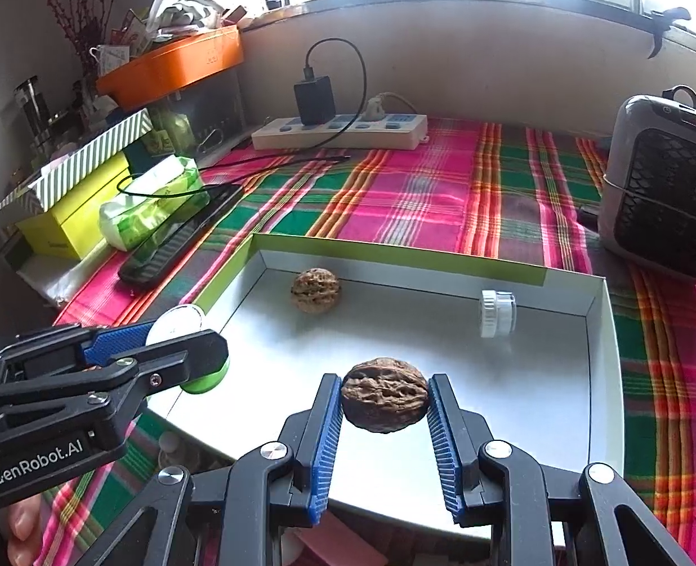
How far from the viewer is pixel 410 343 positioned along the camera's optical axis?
198 mm

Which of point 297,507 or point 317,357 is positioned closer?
point 297,507

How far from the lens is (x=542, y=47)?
343mm

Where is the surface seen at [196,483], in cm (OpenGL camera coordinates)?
(-3.9, -4.9, -7.0)

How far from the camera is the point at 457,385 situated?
172 millimetres

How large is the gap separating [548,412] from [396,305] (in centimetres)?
11.4

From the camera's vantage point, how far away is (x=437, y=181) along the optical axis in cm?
33.2

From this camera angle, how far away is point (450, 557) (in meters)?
0.11

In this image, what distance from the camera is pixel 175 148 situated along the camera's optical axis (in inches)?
19.92

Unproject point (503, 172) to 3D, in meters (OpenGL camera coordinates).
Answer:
(0.165, 0.122, -0.335)

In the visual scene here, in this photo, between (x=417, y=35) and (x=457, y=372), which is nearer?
(x=457, y=372)

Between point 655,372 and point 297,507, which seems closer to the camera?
point 297,507

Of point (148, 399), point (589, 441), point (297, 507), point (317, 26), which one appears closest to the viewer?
point (297, 507)

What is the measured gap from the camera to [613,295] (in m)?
0.19

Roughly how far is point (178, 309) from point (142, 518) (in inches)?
4.51

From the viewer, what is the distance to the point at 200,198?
0.38 metres

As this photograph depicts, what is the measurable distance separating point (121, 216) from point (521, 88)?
1.804ft

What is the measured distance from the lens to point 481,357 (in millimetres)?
181

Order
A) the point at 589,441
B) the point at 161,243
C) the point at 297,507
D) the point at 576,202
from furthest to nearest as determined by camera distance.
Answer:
the point at 161,243 > the point at 576,202 > the point at 589,441 > the point at 297,507

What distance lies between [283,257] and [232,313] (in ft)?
0.18

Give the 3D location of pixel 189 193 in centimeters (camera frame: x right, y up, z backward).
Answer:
(-18.4, 10.4, -36.2)

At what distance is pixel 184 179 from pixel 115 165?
15.5 centimetres

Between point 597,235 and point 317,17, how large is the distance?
1.710 feet
